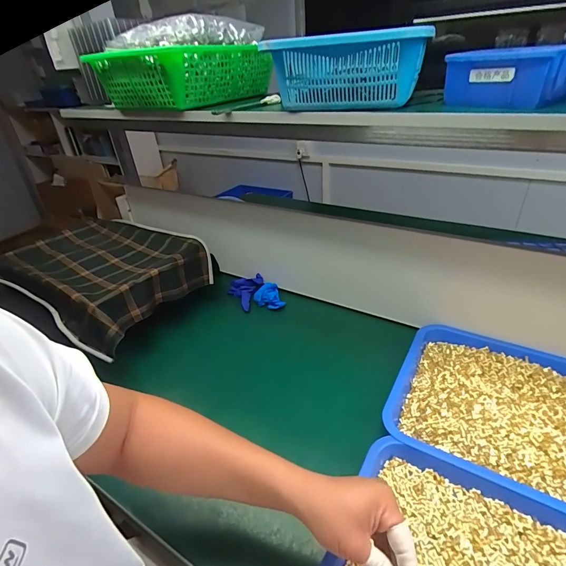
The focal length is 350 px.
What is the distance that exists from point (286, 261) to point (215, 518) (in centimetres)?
56.3

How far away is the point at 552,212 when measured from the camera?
1.78m

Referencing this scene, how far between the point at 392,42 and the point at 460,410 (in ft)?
1.73

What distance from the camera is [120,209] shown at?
108.4cm

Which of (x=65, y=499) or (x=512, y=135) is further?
(x=512, y=135)

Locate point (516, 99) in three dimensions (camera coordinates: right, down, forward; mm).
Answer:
(287, -226, 435)

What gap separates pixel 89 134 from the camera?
2.31m

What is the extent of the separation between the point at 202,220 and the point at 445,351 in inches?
25.93

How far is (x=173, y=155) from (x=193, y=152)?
0.20 meters

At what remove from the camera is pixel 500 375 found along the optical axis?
620 millimetres

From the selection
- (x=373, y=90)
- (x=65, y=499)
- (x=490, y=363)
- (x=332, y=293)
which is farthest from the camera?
(x=332, y=293)

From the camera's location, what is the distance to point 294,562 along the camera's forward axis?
0.44 meters

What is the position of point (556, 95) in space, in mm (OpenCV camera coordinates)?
(341, -234, 441)

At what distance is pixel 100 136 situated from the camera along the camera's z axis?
7.453ft

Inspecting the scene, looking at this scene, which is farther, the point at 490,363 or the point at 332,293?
the point at 332,293

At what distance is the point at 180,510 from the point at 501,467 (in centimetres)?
44.9

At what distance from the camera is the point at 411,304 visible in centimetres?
79.8

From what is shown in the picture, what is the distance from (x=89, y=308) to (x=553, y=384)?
81.4cm

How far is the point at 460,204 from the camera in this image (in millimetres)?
2019

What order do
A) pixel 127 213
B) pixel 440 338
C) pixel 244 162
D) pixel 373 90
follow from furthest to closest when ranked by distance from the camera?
1. pixel 244 162
2. pixel 127 213
3. pixel 440 338
4. pixel 373 90

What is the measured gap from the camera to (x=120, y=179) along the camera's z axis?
224.0 cm

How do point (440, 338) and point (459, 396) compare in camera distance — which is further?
point (440, 338)

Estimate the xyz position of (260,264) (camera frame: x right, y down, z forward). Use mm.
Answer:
(-59, -48, 931)
